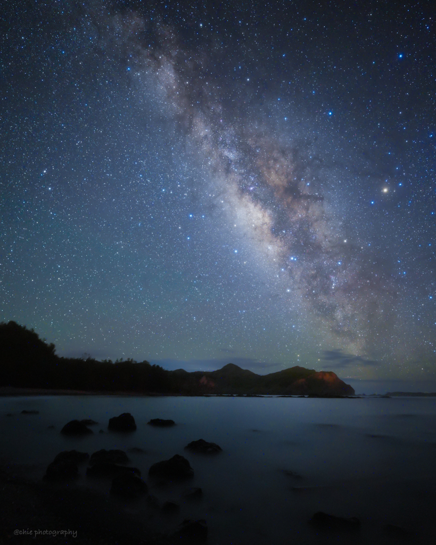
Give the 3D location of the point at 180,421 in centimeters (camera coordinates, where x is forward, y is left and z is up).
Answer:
(2048, 278, -1099)

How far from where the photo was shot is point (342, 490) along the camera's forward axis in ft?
25.4

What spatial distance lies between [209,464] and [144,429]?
25.3ft

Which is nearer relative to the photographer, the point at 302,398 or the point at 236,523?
the point at 236,523

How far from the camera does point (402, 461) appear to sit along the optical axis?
11953mm

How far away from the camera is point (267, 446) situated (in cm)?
1382

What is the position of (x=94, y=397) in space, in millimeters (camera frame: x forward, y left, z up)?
(37656, 16715, -16967)

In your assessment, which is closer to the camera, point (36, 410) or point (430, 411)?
point (36, 410)

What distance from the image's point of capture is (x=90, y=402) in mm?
30781

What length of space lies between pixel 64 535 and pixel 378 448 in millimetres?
16019

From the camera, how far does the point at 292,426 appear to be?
2222 centimetres

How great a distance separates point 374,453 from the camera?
13.4 m

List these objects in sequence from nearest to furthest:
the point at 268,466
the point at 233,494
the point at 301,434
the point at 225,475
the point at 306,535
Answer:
the point at 306,535, the point at 233,494, the point at 225,475, the point at 268,466, the point at 301,434

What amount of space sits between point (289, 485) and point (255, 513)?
2506 mm

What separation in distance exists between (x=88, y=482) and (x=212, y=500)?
288cm

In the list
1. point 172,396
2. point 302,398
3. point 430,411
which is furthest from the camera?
point 302,398

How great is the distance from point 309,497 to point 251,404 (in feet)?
134

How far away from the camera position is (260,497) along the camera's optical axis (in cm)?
714

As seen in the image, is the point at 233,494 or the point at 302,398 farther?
the point at 302,398

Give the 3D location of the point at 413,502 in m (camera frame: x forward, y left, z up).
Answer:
(7.29, -5.13, -6.03)

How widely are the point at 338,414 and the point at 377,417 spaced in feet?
15.0

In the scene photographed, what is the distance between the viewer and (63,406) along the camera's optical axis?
24047 mm

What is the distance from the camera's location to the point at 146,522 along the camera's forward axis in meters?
4.76
